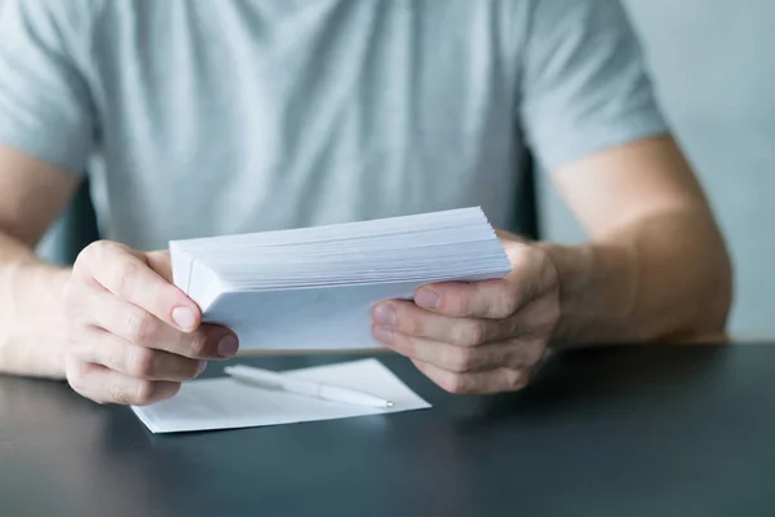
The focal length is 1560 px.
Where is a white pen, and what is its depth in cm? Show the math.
Pixel: (304, 387)
Opposite edges: (224, 370), (392, 405)
Span in pixels = sqrt((392 - 224)^2 + (405 - 370)^2) = 172 px
Actual span ≈ 12.8 cm
Depth = focal length * actual span / span in pixels = 1560 * 12.8 / 172 = 116.1 cm
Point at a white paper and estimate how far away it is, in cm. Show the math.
Pixel: (271, 402)
Opposite edges: (137, 415), (426, 402)
Span in pixels = sqrt((426 - 137)^2 + (415 - 402)^2) = 289 px
Actual span ≈ 21.0 cm
Depth = focal length * actual span / span in pixels = 1560 * 21.0 / 289 = 113.4 cm
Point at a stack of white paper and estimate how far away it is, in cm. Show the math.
Pixel: (330, 275)
Opposite edges: (190, 296), (500, 247)
Span in pixels = sqrt((500 - 190)^2 + (296 - 247)^2) = 314 px
Actual span ≈ 20.1 cm
Depth = focal length * actual span / span in pixels = 1560 * 20.1 / 314 = 99.9 cm
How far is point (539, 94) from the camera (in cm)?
157.8
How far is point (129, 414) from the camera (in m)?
1.119
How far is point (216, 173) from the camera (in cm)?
153.2
